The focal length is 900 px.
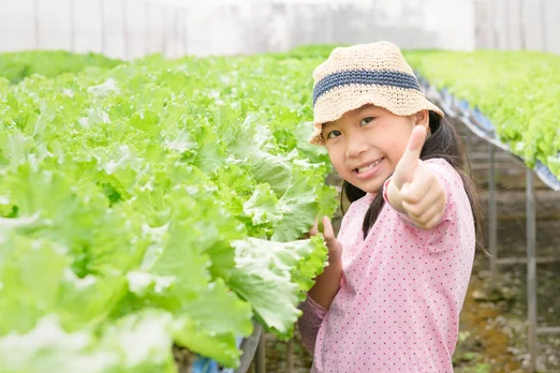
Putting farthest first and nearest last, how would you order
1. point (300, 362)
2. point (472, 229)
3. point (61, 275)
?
point (300, 362)
point (472, 229)
point (61, 275)

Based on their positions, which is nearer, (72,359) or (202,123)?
(72,359)

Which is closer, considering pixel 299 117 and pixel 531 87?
pixel 299 117

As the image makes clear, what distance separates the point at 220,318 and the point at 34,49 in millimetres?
24860

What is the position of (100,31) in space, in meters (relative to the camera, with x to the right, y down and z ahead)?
(-6.73, -5.80, 33.68)

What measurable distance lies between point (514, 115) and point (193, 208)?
21.2 ft

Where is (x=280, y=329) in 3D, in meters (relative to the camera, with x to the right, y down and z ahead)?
(0.00, 0.32, 1.97)

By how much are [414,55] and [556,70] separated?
59.0 feet

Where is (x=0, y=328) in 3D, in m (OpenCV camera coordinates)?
(-0.37, 0.19, 1.20)

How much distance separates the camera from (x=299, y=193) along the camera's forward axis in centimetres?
316

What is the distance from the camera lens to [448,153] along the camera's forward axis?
3.14m

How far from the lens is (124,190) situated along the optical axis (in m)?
2.35

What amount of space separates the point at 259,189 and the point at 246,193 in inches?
5.9

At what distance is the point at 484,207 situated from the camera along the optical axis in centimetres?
1414

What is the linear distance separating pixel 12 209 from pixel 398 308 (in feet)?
4.52

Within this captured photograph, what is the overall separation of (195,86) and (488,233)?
6495mm

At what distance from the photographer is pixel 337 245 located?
306cm

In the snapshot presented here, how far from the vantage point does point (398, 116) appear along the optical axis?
2968mm

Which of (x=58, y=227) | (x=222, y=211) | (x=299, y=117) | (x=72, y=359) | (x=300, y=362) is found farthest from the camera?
(x=300, y=362)

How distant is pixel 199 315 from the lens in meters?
1.72

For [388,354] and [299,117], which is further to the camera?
[299,117]

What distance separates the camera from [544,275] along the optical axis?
10.5 m

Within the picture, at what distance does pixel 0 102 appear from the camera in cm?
473
